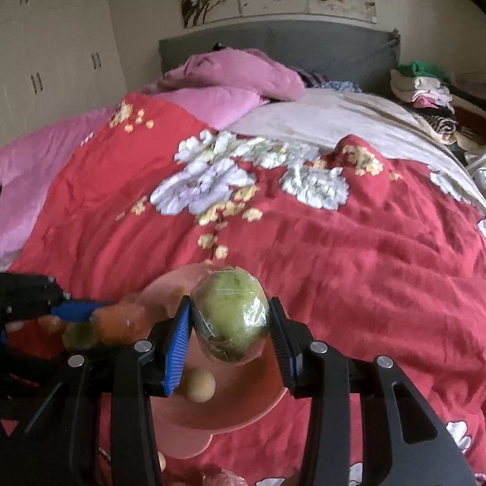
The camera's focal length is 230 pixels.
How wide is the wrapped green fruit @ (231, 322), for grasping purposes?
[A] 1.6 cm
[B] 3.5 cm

B

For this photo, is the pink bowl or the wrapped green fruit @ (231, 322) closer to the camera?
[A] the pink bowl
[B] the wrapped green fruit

B

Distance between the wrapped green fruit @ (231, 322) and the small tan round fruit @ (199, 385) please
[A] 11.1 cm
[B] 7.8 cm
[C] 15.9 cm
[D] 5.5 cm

B

